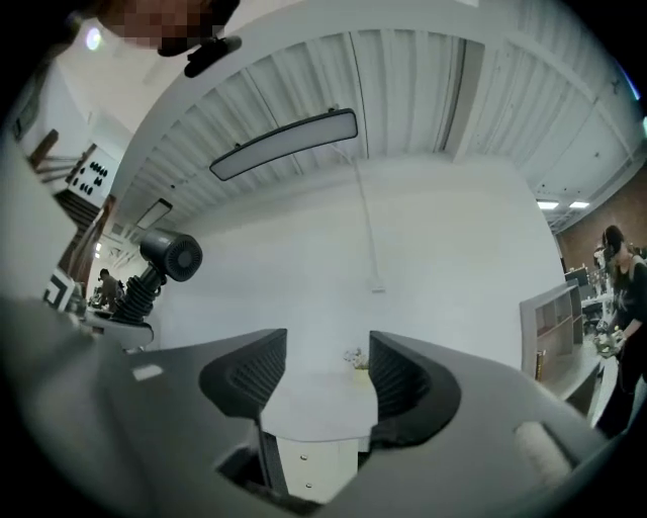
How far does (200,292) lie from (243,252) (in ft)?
2.468

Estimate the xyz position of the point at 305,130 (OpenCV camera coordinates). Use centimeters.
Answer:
(-12.8, -78.9, 79.2)

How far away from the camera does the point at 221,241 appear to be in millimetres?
1546

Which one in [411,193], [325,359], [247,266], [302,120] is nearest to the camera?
[302,120]

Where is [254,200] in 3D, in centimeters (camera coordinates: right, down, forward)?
(-83.3, -62.8, 160.6)

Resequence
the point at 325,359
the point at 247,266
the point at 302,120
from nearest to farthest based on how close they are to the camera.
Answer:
the point at 302,120, the point at 325,359, the point at 247,266

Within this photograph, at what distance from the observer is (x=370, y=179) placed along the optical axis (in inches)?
50.07

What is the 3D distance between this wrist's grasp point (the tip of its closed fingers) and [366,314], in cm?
93.1

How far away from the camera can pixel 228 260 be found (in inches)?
55.77

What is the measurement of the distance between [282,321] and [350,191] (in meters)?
1.216

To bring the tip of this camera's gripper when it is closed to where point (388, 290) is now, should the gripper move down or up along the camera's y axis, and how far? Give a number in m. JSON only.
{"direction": "down", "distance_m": 0.185}

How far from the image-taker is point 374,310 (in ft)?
3.048

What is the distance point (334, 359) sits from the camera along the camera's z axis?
88.4cm

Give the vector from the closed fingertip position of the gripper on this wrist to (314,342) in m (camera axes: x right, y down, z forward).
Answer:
(-0.070, 0.549, 0.848)

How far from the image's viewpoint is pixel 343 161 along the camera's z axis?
4.652 feet

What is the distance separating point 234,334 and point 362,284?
1.182 m

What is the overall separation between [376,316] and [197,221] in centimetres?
267.7

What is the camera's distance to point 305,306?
1057 mm

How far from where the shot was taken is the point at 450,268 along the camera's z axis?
86.7 centimetres

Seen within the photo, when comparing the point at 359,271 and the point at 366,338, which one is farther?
the point at 359,271

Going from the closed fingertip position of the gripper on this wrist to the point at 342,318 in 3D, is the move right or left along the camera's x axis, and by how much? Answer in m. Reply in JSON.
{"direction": "right", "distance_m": 0.115}

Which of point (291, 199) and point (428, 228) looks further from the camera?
point (291, 199)

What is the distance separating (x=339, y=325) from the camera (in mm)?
955

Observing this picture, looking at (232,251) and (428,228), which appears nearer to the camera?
(428,228)

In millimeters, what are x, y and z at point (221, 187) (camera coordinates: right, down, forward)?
(-1324, -856, 1611)

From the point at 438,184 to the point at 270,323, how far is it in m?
1.827

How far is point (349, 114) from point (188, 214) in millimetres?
2806
